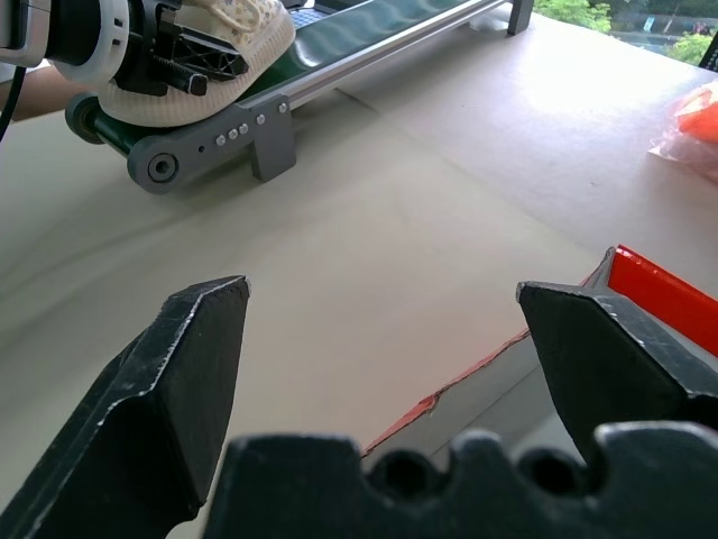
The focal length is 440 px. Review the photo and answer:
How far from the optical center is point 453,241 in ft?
0.994

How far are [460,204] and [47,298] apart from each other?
284mm

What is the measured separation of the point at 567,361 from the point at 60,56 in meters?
0.260

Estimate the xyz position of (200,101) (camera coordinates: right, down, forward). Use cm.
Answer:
(-9.8, -10.7, 28.3)

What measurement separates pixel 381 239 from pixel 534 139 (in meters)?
0.188

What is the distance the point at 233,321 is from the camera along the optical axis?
0.094m

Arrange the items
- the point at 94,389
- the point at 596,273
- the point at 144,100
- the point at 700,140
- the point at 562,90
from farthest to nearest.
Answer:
1. the point at 562,90
2. the point at 700,140
3. the point at 144,100
4. the point at 596,273
5. the point at 94,389

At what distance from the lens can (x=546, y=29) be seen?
1.848 ft

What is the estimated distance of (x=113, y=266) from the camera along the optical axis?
29.3cm

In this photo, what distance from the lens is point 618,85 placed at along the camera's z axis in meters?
0.459

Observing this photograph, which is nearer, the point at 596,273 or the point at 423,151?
the point at 596,273

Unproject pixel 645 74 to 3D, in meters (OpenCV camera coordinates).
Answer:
(0.316, -0.210, 0.477)

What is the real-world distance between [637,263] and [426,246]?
131 millimetres

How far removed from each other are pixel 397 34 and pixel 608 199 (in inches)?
9.33

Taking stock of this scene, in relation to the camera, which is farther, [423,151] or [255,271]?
[423,151]

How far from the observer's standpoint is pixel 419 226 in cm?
31.6

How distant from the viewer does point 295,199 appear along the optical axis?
34.0cm

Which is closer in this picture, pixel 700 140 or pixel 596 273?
pixel 596 273

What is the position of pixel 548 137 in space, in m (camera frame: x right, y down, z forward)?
(0.172, -0.116, 0.392)

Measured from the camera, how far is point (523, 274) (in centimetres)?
27.9

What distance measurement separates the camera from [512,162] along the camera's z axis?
36.7 cm

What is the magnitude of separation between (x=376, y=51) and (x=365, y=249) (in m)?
0.201

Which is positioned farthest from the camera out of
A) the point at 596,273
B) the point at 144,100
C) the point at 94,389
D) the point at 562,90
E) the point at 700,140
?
the point at 562,90
